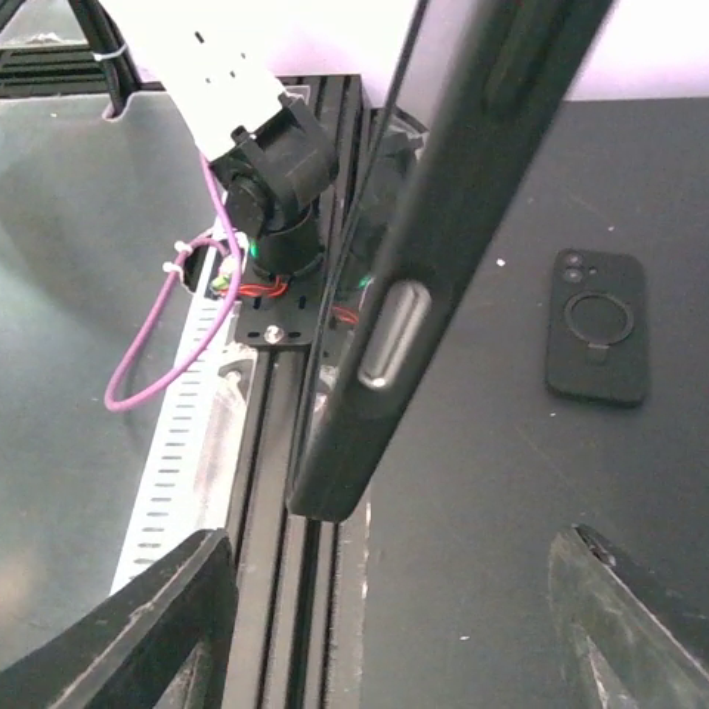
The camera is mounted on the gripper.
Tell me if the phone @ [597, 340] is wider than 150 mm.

No

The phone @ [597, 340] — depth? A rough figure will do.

Somewhere near 0.46 m.

